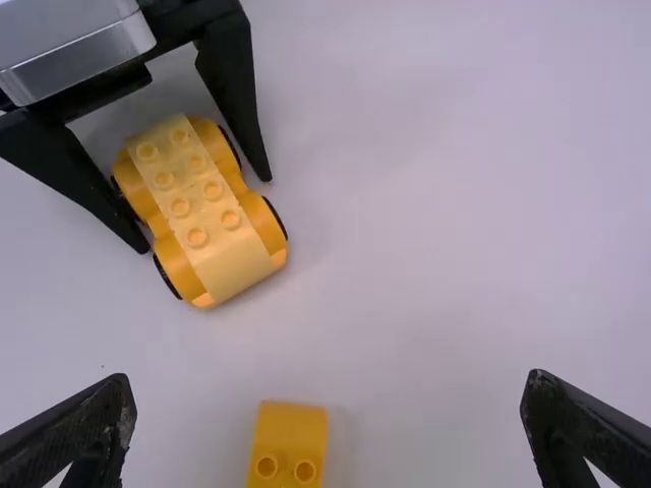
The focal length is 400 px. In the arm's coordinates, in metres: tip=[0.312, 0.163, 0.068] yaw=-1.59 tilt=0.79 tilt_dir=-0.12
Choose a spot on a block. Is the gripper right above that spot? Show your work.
Block: at (288, 439)
Spot straight below the gripper: (309, 390)
Error right in the image ≈ -0.010 m
Error up in the image ≈ -0.019 m
Image right, in the arm's axes = (cos(yaw), sin(yaw)) = (cos(-1.59), sin(-1.59)) = (-0.019, -1.000)
Image up, in the arm's axes = (-sin(yaw), cos(yaw)) = (1.000, -0.019)
Move = error right × image right + error up × image up = -0.010 × (-0.019, -1.000) + (-0.019) × (1.000, -0.019) = (-0.019, 0.010) m
New position = tip + move = (0.312, 0.163) + (-0.019, 0.010) = (0.293, 0.173) m
Distance to move = √((-0.019)² + 0.010²) = 0.021 m
Lined up (within 0.02 m)? 0.021 ≥ 0.02, so no
